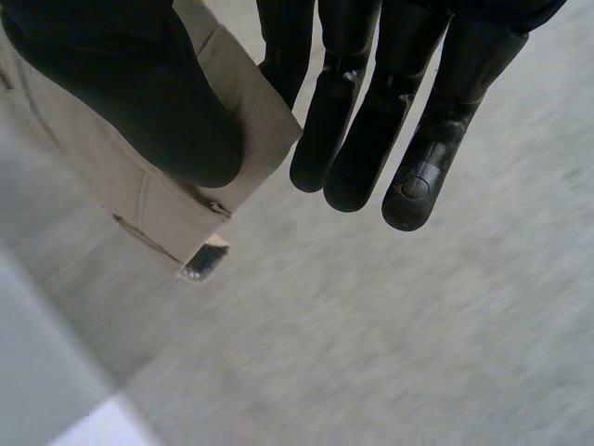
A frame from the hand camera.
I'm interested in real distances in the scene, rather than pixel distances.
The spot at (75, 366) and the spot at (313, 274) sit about 40.3 cm from each other.
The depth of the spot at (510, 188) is 65.0 cm.
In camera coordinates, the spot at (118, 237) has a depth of 63.1 cm.
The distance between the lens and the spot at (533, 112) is 66.7 cm.
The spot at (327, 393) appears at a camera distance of 60.2 cm.
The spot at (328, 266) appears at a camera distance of 62.8 cm.
